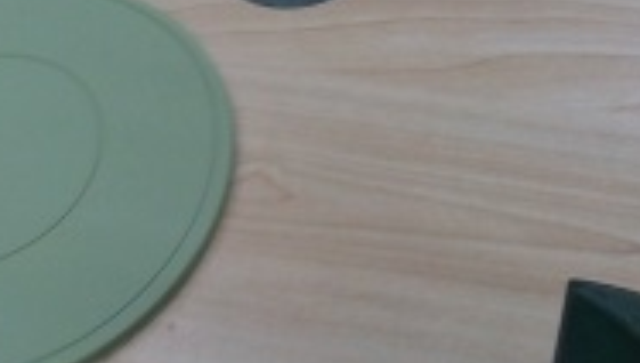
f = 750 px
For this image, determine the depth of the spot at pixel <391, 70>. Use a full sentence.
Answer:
The distance between the lens and the spot at pixel <391, 70> is 10in.
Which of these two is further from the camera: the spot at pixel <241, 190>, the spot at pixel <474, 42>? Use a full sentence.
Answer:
From the camera's viewpoint, the farther of the spot at pixel <241, 190> and the spot at pixel <474, 42> is the spot at pixel <474, 42>.
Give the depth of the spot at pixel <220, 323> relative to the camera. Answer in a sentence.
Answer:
The distance between the camera and the spot at pixel <220, 323> comes out to 8in.
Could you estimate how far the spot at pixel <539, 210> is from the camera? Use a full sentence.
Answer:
The camera sees the spot at pixel <539, 210> at a depth of 9in.
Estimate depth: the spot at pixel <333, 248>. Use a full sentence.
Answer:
The spot at pixel <333, 248> appears at a camera distance of 8in.
